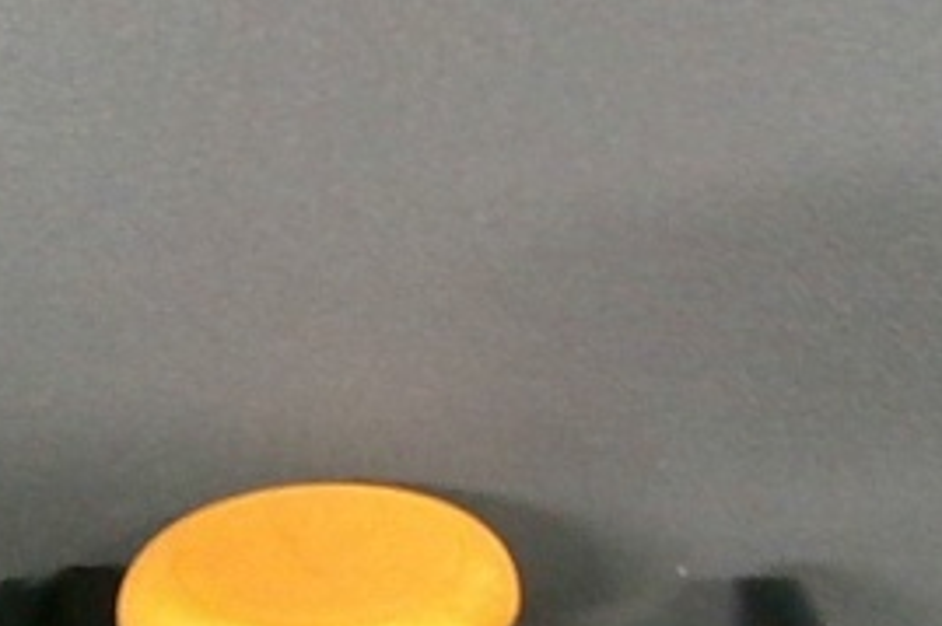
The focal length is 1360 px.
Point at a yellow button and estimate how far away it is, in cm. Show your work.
Location: (323, 599)
Edges: (120, 601), (516, 601)
Span in the image = 516 - 120 = 396 px
True span: about 4.0 cm
Depth = focal length * true span / span in the image = 1360 * 4.0 / 396 = 13.7 cm
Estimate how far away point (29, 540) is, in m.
0.156
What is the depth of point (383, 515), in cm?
14.7
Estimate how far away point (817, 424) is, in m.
0.154
